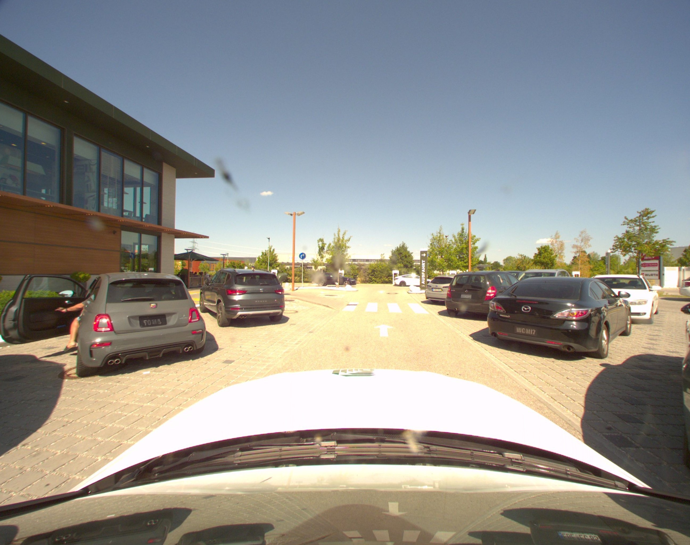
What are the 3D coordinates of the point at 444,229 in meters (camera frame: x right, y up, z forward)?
(7.52, 3.24, 20.54)

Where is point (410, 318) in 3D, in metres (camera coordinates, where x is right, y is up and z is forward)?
(2.02, -1.56, 8.66)

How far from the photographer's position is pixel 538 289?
20.2 ft

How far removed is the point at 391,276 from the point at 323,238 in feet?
34.2

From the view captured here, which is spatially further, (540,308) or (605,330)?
(605,330)

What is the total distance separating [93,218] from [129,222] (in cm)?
144

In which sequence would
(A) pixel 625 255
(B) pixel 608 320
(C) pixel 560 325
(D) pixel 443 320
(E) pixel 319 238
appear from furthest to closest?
(E) pixel 319 238
(A) pixel 625 255
(D) pixel 443 320
(B) pixel 608 320
(C) pixel 560 325

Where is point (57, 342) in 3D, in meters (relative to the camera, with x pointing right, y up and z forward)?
(-5.82, -1.41, 5.15)

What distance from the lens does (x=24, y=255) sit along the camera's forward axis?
10857 millimetres

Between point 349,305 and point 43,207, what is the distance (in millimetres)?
13625

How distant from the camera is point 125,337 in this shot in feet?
12.2

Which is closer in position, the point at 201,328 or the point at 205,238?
the point at 201,328

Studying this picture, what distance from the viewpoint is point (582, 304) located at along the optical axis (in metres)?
4.42

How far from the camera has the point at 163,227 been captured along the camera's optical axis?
15.9 m

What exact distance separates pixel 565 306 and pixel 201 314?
6.22 metres

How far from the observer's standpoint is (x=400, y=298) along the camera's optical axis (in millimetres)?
14830

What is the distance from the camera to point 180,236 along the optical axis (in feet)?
63.0

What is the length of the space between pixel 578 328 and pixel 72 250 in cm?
1923

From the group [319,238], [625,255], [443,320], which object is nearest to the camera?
[443,320]

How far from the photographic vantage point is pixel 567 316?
171 inches

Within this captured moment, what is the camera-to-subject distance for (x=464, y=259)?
66.6ft

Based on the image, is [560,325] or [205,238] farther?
[205,238]

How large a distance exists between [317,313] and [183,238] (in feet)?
53.6
